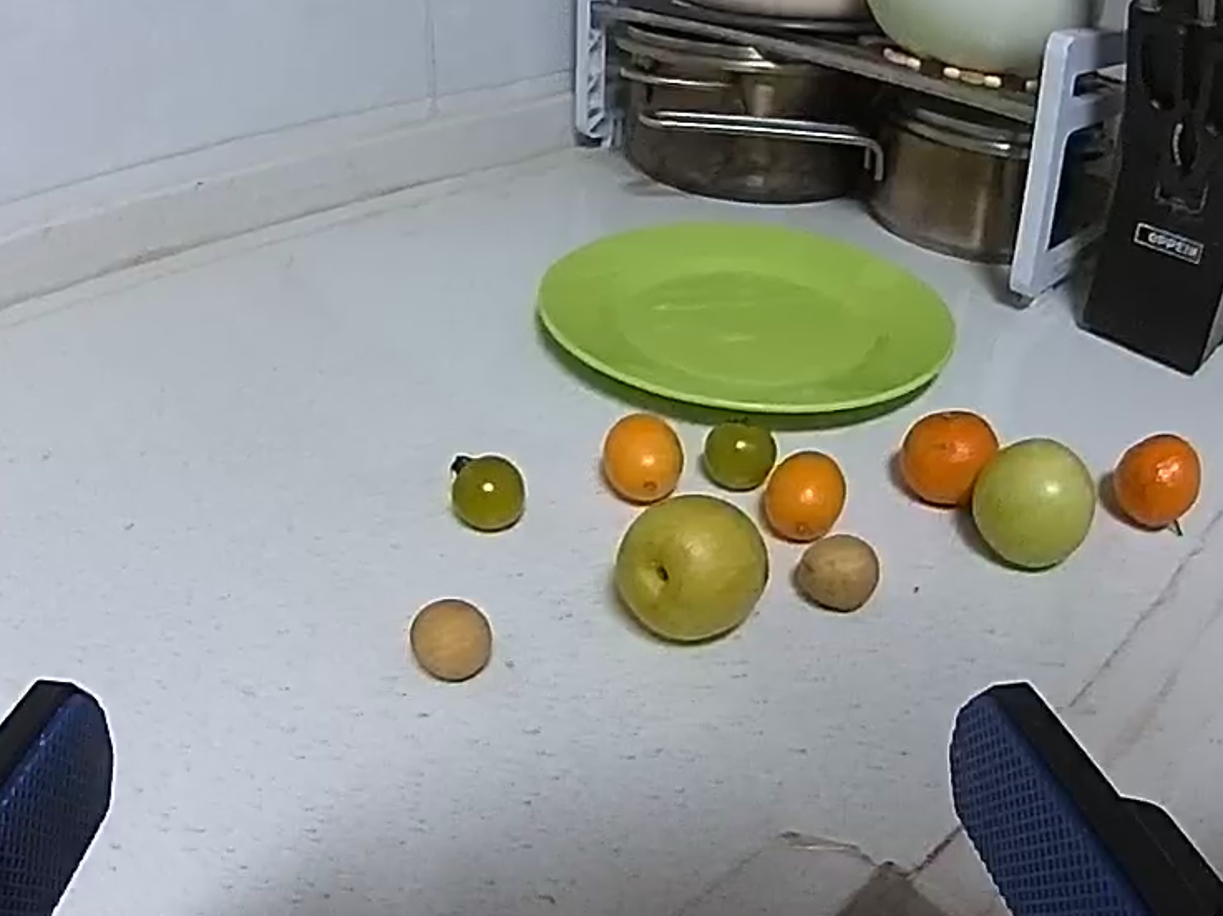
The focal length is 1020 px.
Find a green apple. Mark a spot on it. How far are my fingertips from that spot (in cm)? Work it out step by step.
Where the fingertips would meet: at (529, 664), depth ≈ 13.1 cm
Green apple: at (694, 565), depth ≈ 31.7 cm
Ahead = object depth - fingertip depth = 31.7 - 13.1 = 18.6 cm
Right of the fingertips ≈ 5.2 cm
Down from the fingertips ≈ 1.8 cm
Distance = √(ahead² + right² + down²) = √(18.6² + 5.2² + 1.8²) = 19.4 cm
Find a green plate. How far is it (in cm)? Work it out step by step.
Position in the image: (722, 317)
Opposite edges: (539, 289), (952, 345)
Apparent size = √((952 - 539)² + (345 - 289)²) = 417 px
True size ≈ 21.8 cm
Depth = focal length × true size / apparent size = 1020 × 21.8 / 417 = 53.3 cm
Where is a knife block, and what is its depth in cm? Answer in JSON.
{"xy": [1184, 251], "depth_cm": 48.0}
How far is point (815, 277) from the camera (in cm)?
57.8
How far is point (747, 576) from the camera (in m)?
0.322
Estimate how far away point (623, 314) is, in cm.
54.2
